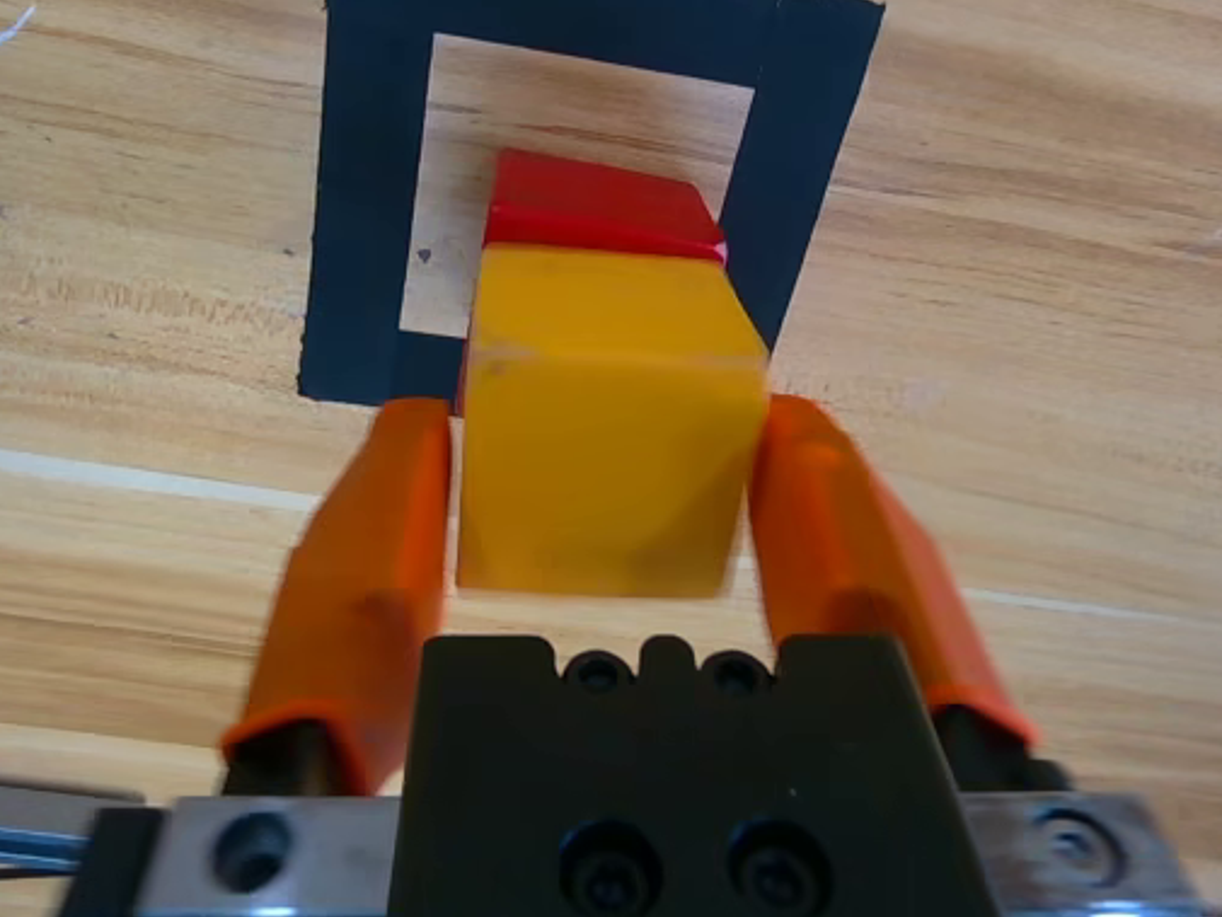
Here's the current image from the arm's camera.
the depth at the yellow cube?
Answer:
120 mm.
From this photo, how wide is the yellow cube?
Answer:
38 mm.
